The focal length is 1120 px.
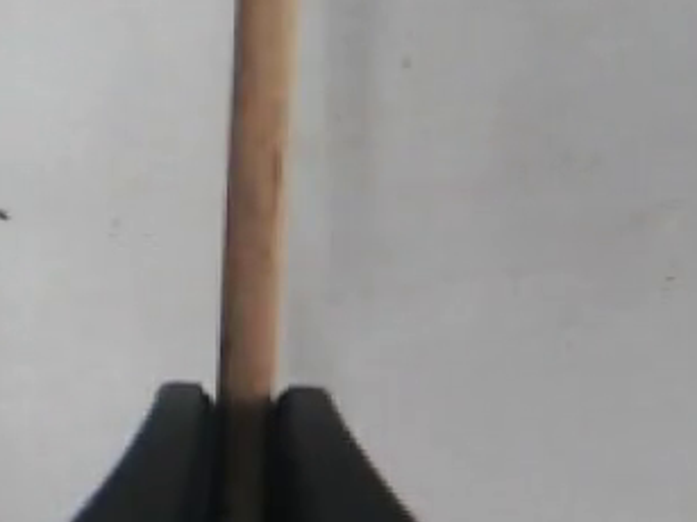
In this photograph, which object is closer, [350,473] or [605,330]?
[350,473]

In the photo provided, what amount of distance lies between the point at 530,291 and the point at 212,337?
0.044 metres

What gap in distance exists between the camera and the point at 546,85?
14.8 cm

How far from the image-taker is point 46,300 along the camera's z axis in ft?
0.509

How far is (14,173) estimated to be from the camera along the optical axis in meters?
0.149

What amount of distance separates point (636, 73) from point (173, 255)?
0.065 m

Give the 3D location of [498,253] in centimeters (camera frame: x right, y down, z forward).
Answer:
(2.0, -0.1, 15.5)

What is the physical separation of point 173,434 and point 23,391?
0.065 meters

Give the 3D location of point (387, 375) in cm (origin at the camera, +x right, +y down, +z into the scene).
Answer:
(0.5, 1.6, 16.1)

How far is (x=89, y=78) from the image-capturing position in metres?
0.145

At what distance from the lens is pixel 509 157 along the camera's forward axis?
5.94 inches

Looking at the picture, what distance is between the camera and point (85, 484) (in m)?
0.164

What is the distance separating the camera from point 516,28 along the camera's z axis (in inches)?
5.71

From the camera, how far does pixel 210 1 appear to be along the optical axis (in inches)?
5.58

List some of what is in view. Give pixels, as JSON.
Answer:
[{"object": "thin wooden chopstick", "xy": [262, 28]}]

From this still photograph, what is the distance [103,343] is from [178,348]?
1.1cm
